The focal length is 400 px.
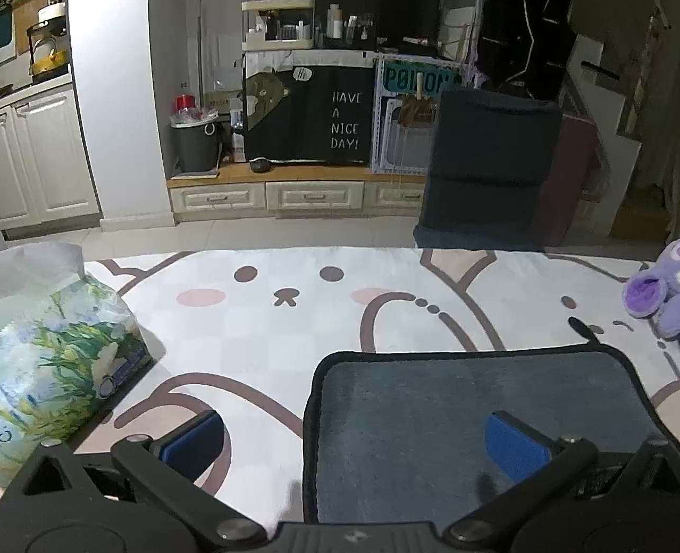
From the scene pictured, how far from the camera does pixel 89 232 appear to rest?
6.333ft

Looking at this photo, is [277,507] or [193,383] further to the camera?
[193,383]

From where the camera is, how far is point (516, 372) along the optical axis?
0.30 m

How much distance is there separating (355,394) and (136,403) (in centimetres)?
17.0

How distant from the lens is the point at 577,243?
2049 mm

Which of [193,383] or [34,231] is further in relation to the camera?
[34,231]

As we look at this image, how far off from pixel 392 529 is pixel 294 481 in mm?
197

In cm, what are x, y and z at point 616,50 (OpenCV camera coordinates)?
(140.6, -124.4, 145.0)

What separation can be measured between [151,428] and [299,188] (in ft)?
5.77

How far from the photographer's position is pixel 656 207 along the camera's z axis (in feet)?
7.13

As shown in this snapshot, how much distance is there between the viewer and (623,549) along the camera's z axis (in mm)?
39

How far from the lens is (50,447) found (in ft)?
0.25

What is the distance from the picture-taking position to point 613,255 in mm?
1990

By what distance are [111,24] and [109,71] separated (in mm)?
240

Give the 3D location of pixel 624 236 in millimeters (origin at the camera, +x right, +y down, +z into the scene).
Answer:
(1891, -329, 2161)

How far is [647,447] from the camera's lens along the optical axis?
7.0cm

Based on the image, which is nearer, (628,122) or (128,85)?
(128,85)

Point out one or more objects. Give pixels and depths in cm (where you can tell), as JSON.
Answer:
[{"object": "clear bag", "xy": [37, 359]}, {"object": "cartoon-print cover", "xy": [260, 338], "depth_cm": 33.1}, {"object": "grey-blue towel", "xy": [462, 407], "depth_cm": 26.8}, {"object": "dark chair", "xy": [489, 167], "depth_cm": 101.9}]
